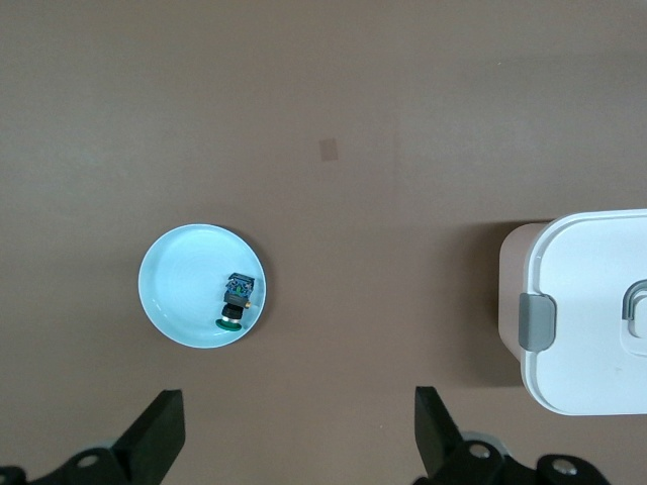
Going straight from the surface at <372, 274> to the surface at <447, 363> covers one hundred eighty-two millimetres.
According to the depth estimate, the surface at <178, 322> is five hundred eighty-nine millimetres from the camera.
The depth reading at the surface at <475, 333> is five hundred ninety-two millimetres.
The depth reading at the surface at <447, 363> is five hundred ninety-nine millimetres.
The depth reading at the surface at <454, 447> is one hundred eleven millimetres.
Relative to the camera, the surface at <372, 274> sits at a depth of five hundred eighty millimetres.
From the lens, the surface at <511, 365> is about five hundred ninety-nine millimetres away.
